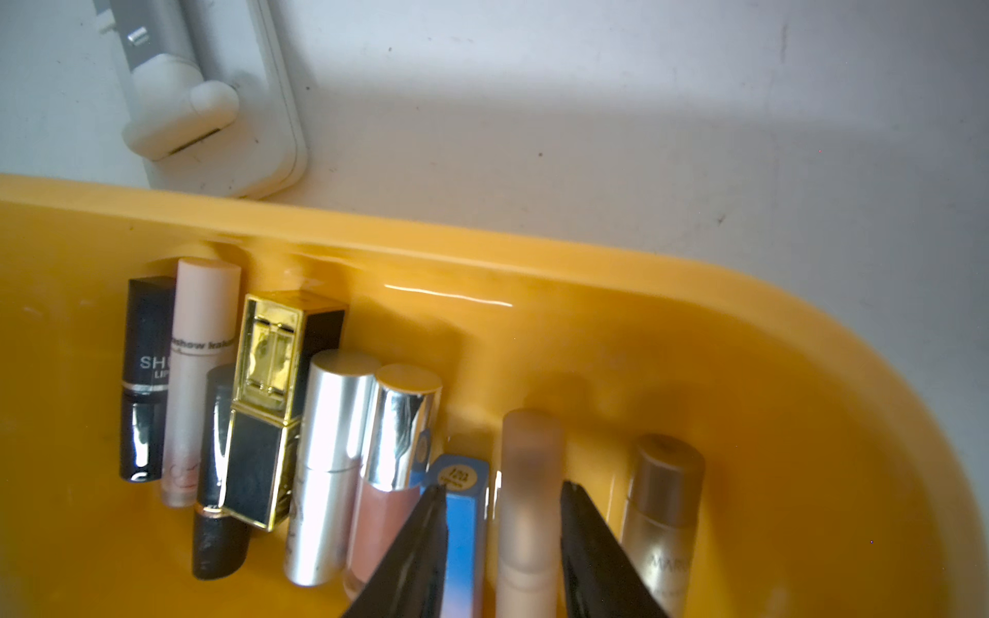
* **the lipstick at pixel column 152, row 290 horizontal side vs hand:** Left
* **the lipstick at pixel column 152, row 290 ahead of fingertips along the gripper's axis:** 52 millimeters
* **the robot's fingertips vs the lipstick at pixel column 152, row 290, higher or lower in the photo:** Lower
